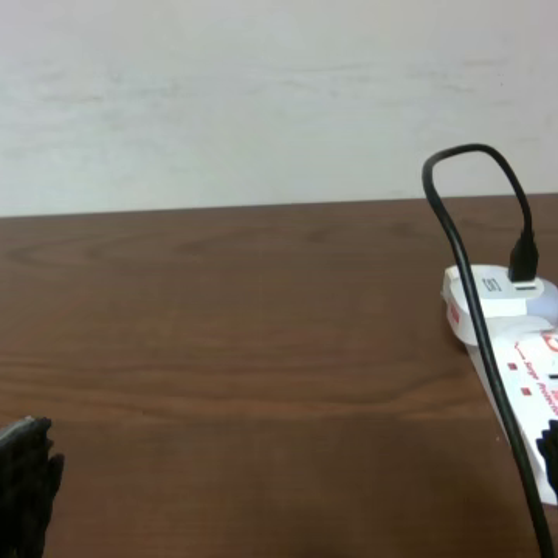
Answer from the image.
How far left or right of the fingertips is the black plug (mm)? right by 155
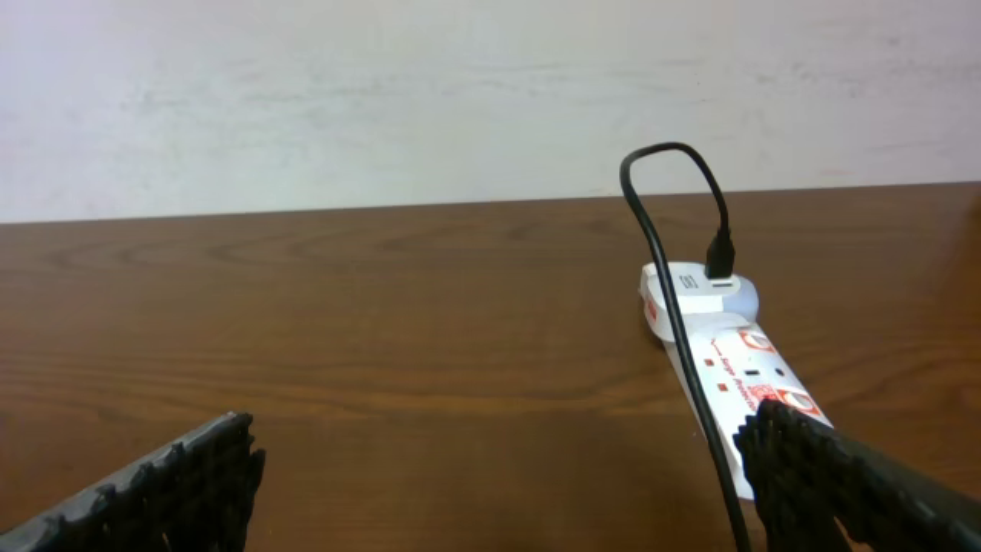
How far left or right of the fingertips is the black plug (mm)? right by 155
